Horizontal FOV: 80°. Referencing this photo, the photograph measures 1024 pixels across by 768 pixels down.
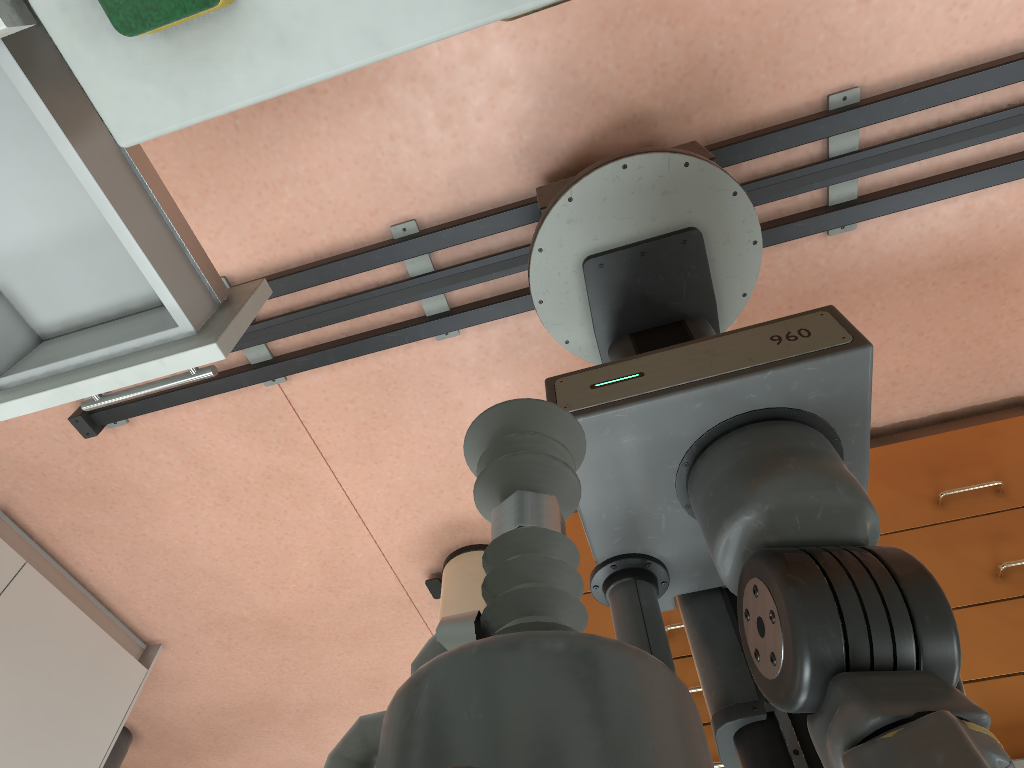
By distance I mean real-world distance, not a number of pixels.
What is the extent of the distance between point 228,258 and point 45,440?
81.4 centimetres

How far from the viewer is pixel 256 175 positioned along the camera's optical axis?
1275 millimetres

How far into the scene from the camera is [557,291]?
116.1cm

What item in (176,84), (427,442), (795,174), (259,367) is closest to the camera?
(176,84)

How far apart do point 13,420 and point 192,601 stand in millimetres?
806

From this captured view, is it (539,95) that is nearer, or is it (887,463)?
(539,95)

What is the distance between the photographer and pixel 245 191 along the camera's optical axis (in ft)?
4.242

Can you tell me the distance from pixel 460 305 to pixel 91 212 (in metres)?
0.924

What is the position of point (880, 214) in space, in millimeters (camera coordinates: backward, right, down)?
(-1303, 786, -362)

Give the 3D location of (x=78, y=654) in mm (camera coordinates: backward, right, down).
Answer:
(-1859, -1320, 823)

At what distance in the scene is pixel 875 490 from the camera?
1.481 meters

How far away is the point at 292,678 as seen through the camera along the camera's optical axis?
91.19 inches

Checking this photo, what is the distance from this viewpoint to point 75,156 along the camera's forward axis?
1.541 feet

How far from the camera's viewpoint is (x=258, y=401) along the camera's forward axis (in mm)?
1597

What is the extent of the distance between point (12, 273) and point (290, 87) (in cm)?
41.6

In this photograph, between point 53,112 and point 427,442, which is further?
point 427,442

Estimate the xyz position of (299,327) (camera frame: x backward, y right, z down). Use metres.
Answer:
(-1.447, -0.503, -0.134)

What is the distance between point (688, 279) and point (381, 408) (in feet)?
2.846

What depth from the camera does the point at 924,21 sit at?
1139 mm

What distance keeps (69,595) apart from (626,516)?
2.089 meters

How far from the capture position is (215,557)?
193.0cm

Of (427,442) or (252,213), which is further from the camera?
(427,442)

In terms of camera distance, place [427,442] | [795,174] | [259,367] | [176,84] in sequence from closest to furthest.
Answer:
[176,84] < [795,174] < [259,367] < [427,442]
